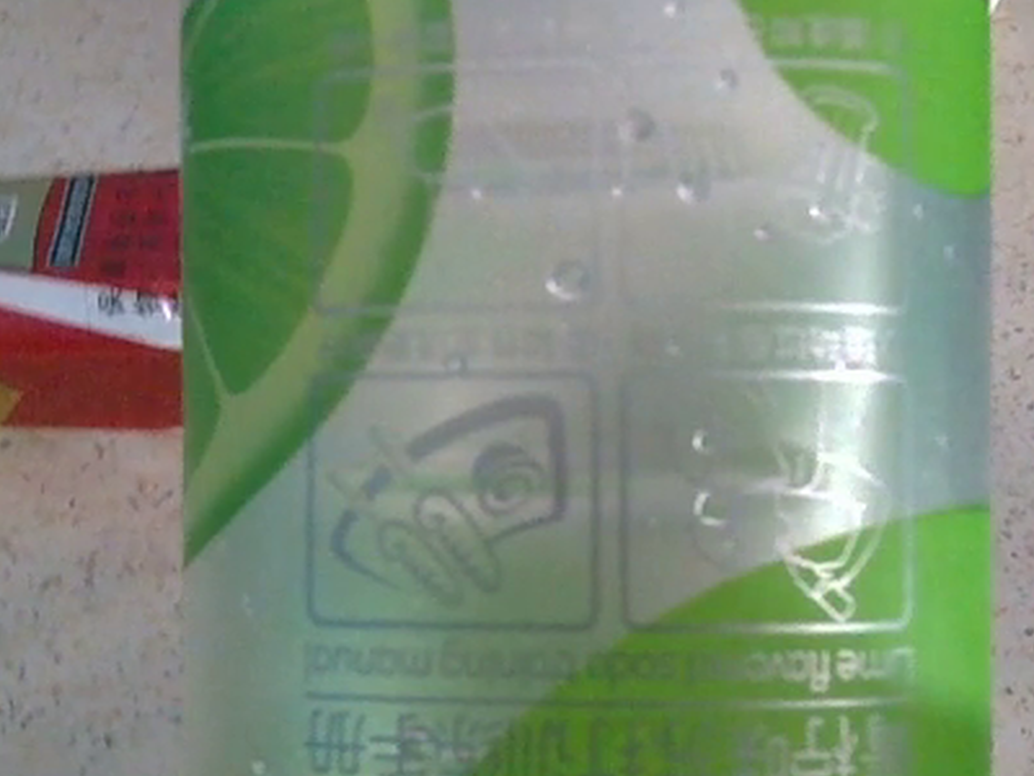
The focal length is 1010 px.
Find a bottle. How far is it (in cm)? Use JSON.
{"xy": [585, 179], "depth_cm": 5.3}
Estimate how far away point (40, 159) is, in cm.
36.6
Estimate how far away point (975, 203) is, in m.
0.059
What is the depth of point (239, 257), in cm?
5.6
